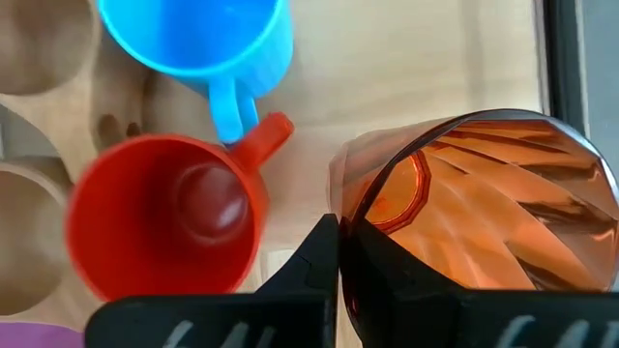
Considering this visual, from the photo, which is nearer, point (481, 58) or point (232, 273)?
point (232, 273)

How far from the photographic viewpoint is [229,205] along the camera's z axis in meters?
0.23

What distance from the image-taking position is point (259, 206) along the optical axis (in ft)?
0.50

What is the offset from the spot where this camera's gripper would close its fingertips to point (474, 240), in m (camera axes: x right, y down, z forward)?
(0.057, 0.009, 0.024)

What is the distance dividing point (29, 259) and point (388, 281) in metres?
0.26

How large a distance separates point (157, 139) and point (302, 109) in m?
0.12

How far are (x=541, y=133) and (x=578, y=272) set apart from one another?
5.3 centimetres

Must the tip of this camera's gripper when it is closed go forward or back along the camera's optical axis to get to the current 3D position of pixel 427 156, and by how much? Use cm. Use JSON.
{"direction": "forward", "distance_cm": 3.2}

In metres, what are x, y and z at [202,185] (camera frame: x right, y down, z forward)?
(-0.081, 0.007, 0.226)

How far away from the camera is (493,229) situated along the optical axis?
0.429 feet

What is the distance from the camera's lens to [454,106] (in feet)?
0.77

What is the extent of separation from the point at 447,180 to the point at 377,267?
86 millimetres

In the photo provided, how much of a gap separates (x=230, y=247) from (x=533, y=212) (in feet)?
0.58

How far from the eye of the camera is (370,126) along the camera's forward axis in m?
0.23

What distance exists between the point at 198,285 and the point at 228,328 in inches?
6.08

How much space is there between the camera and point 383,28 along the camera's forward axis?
0.764 feet

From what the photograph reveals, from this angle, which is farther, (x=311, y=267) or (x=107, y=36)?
(x=107, y=36)

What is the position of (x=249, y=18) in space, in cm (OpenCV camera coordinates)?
(-4.8, -11.2, 22.5)

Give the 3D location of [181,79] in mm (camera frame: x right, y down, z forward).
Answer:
(-64, -45, 149)

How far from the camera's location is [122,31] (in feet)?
0.47

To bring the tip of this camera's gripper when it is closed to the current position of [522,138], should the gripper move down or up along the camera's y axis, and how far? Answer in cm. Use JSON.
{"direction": "up", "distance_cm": 3.2}

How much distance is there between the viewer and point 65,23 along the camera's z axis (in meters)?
0.21

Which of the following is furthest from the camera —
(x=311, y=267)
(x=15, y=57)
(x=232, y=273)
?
(x=15, y=57)

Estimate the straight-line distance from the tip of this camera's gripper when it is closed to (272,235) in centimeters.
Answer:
13.6

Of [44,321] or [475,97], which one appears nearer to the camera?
[44,321]

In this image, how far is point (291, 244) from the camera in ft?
0.77

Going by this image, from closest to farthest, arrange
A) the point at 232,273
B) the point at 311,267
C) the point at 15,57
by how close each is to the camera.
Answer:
the point at 311,267
the point at 232,273
the point at 15,57
